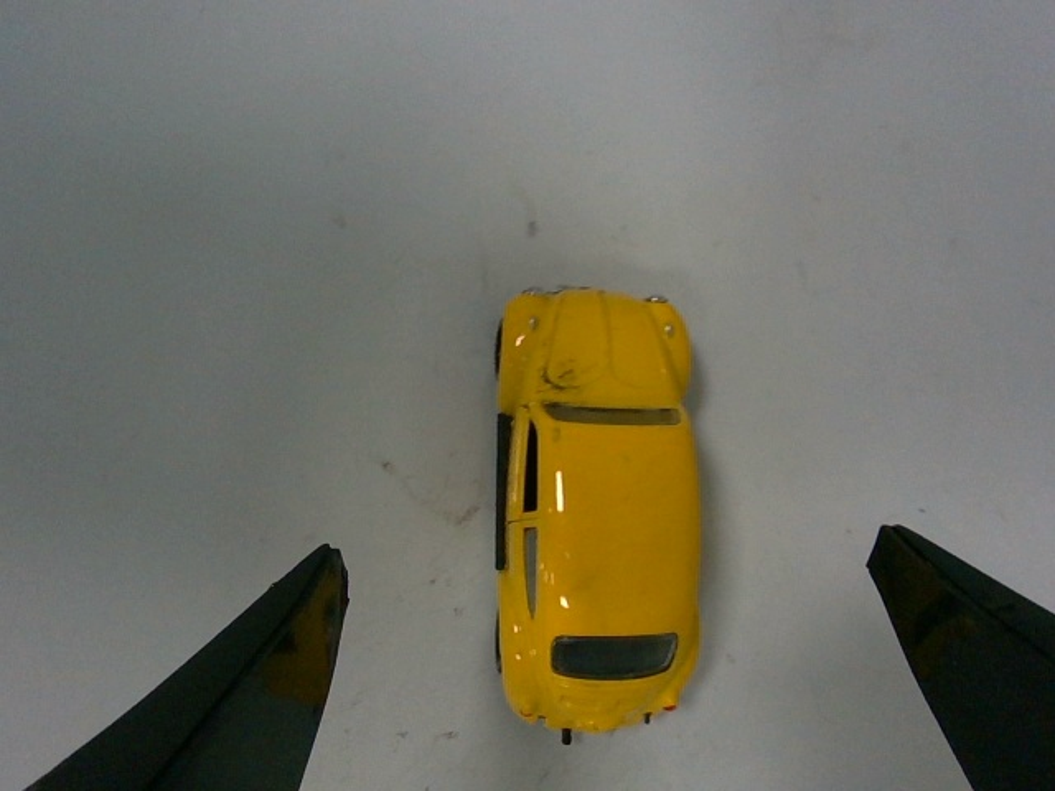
<question>How much jaw opening does the toy at [599, 485] require, in centimetres?</question>
<answer>Approx. 4.5 centimetres</answer>
<question>Give the true size of the toy at [599, 485] along its longest axis. (Unit: centimetres)</question>
<answer>Approx. 9.9 centimetres</answer>
<question>How far does the toy at [599, 485] lie from the point of view of this shot, in centimetres?</question>
<answer>Approx. 13.5 centimetres</answer>
